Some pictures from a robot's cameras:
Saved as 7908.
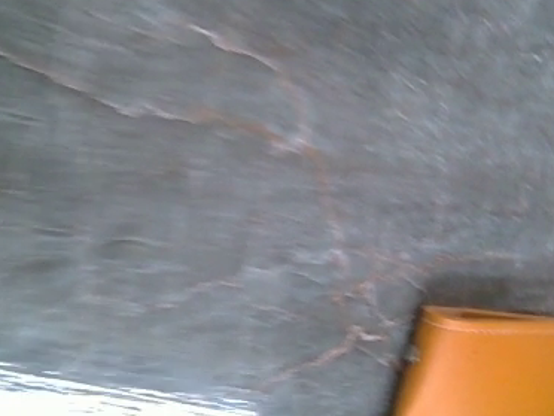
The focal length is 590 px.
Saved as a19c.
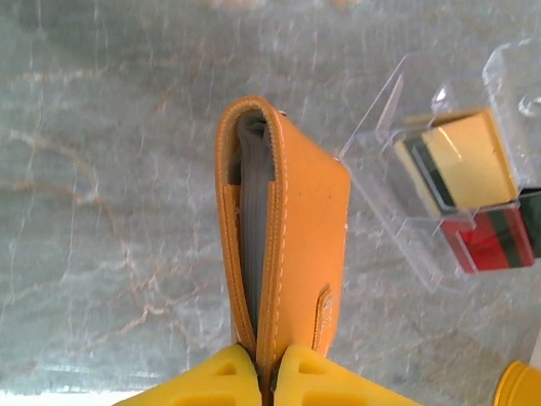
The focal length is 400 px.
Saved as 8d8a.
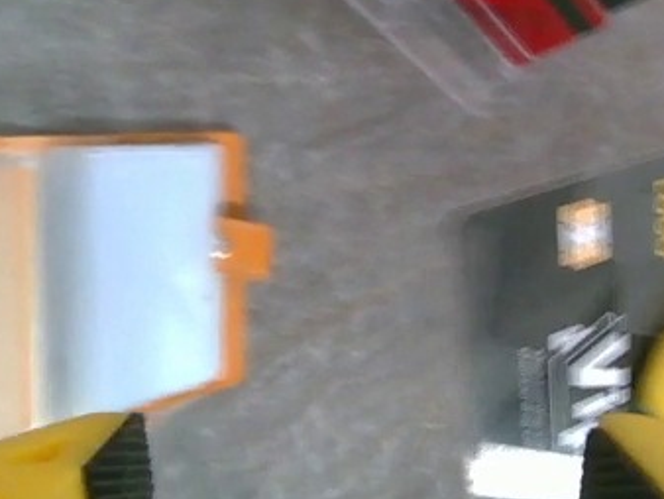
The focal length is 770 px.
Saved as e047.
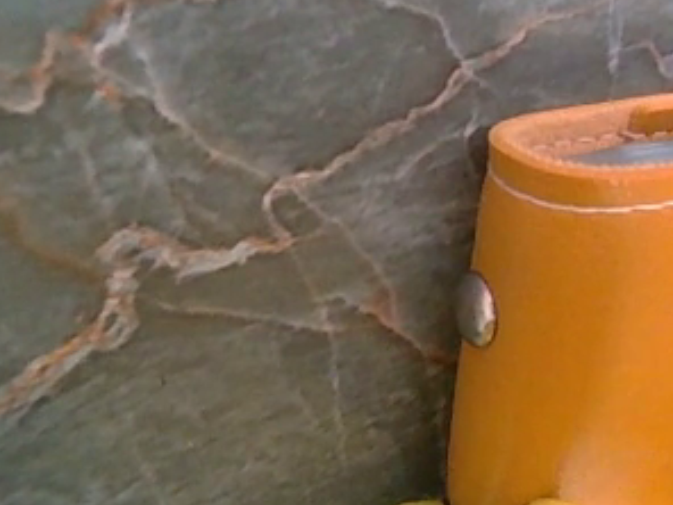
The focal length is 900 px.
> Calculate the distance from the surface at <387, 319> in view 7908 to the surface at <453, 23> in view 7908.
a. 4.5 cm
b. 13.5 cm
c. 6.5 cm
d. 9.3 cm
d.
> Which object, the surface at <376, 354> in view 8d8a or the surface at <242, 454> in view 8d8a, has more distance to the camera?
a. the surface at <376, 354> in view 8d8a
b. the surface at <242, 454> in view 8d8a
a.
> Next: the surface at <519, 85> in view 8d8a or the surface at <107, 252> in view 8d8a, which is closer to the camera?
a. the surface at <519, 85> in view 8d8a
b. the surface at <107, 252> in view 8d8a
b.
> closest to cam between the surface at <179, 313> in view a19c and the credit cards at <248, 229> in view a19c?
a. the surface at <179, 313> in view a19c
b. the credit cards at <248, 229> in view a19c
b.
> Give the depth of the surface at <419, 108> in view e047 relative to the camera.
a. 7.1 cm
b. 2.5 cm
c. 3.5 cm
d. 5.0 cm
a.
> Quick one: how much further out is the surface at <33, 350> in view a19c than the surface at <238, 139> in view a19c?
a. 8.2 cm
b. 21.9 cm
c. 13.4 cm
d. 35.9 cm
a.
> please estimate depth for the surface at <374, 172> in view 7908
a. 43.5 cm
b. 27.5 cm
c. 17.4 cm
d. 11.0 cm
c.
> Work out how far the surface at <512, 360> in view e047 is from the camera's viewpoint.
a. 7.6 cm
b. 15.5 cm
a.
